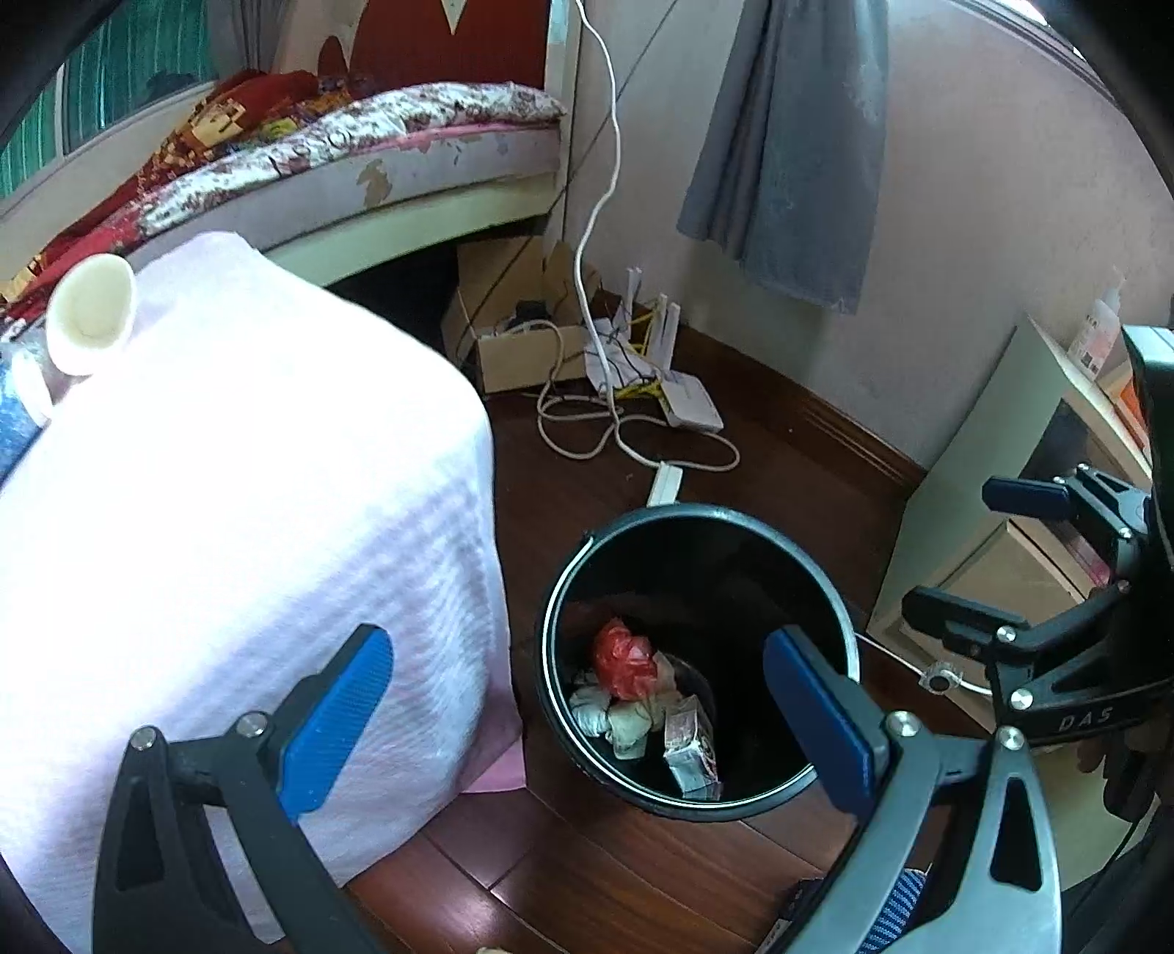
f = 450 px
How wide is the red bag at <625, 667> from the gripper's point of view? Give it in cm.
6.1 centimetres
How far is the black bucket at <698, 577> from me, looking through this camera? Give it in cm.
41.9 centimetres
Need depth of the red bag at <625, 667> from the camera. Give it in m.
0.420 metres
